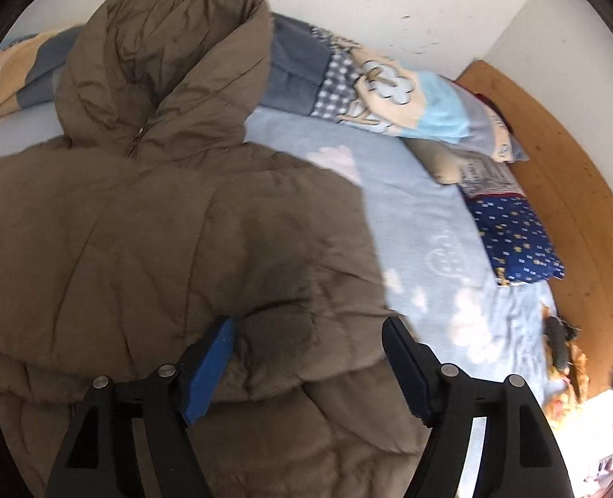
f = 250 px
how far apart the spot at pixel (459,158) and the spot at pixel (457,251)
Give it in inches. A rough figure will do. Reply in plain English.
Around 14 inches.
The spot at pixel (377,395) and the spot at pixel (464,66): which is further from the camera? Reply in plain English.
It's the spot at pixel (464,66).
Checking: how far is the spot at pixel (457,251) from my camera right now in inches? A rough figure will do. Reply in plain English.
Somewhere near 15 inches.
which of the spot at pixel (478,297) and the spot at pixel (487,245) does the camera see from farther away
Reply in plain English.
Farther: the spot at pixel (487,245)
